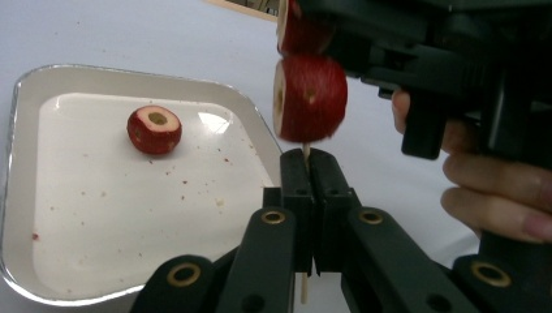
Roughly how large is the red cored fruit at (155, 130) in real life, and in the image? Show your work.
Real size ≈ 3.0 cm
Opposite edges: (128, 130), (181, 130)
Size in pixels = 181 − 128 = 53 px
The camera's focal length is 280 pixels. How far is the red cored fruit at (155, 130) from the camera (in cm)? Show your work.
Distance from the camera = focal length × real size ÷ size in pixels = 280 × 3.0 ÷ 53 = 15.8 cm
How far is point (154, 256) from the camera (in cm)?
13.8
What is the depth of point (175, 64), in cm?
26.4
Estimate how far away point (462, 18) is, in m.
0.080
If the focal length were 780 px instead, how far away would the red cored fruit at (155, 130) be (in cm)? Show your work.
Distance from the camera = focal length × real size ÷ size in pixels = 780 × 3.0 ÷ 53 = 44.2 cm
